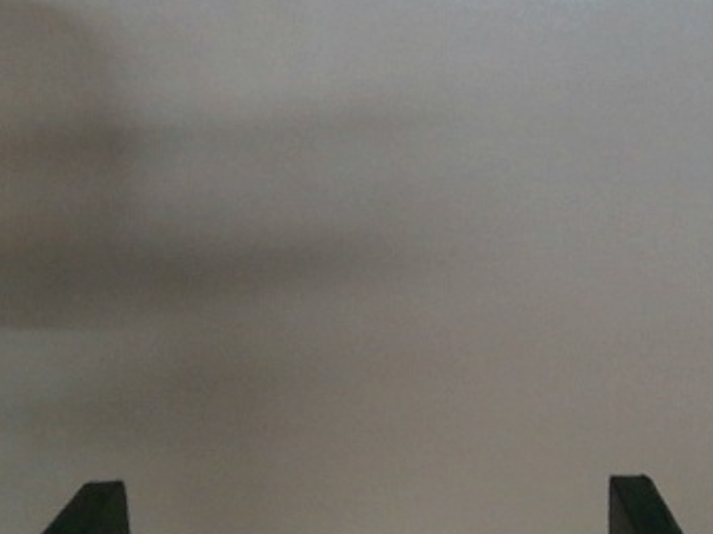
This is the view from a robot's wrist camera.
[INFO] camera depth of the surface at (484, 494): 72.1 cm.
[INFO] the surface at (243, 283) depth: 68.1 cm.
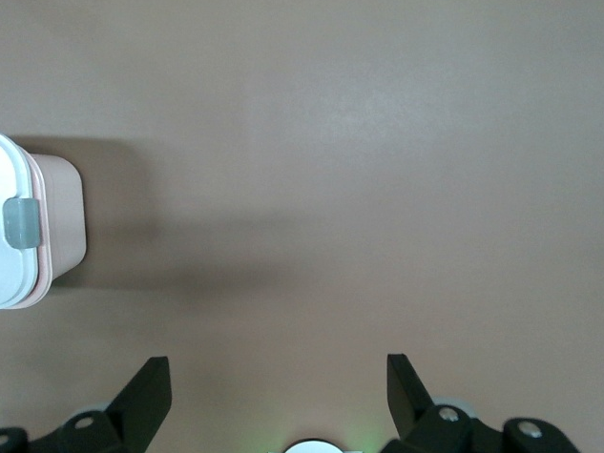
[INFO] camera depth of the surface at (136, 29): 58.4 cm.
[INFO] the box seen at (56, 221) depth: 52.9 cm.
